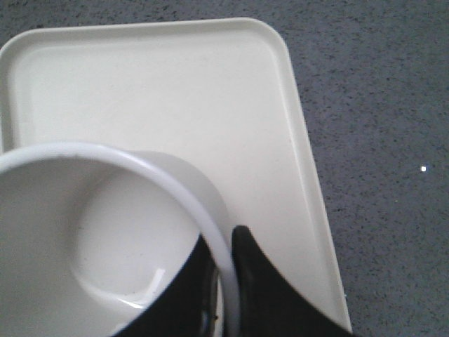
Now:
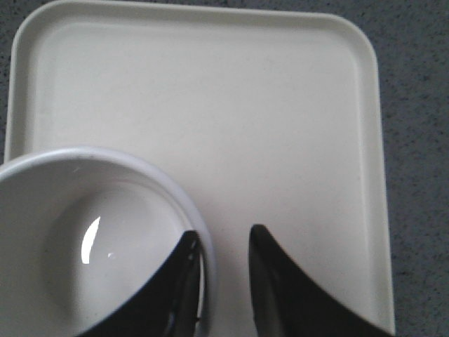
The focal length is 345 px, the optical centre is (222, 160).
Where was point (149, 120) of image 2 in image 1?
[113, 117]
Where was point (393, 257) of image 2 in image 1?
[327, 198]
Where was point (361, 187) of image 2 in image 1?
[293, 147]
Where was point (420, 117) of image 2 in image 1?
[331, 87]
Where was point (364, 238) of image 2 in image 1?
[301, 186]
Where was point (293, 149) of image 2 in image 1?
[234, 125]
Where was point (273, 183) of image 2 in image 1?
[222, 154]
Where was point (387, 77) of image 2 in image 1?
[300, 60]
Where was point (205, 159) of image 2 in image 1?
[163, 142]
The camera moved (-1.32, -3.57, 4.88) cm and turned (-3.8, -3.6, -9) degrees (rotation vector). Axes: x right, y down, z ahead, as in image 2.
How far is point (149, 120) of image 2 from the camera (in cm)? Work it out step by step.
In image 1: (113, 117)
Lens distortion: small
Corrected for the turn = (113, 117) rotated by (3.8, 3.6, 9) degrees = (145, 80)
Shift in y = 80 - 120 = -40 px
Pixels from centre = 80 - 160 = -80 px
Depth = (focal length * move down - pixels from centre * move ahead) / shift = (345 * (-3.57) - (-80) * 4.88) / (-40) = (-1231.65 - (-390.4)) / (-40) = -841.25 / (-40) = 21.0 cm
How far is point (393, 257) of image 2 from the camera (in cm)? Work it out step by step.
In image 1: (327, 198)
Lens distortion: small
Corrected for the turn = (327, 198) rotated by (3.8, 3.6, 9) degrees = (345, 193)
Shift in y = 193 - 257 = -64 px
Pixels from centre = 193 - 160 = 33 px
Depth = (focal length * move down - pixels from centre * move ahead) / shift = (345 * (-3.57) - 33 * 4.88) / (-64) = (-1231.65 - 161.04) / (-64) = -1392.69 / (-64) = 21.8 cm
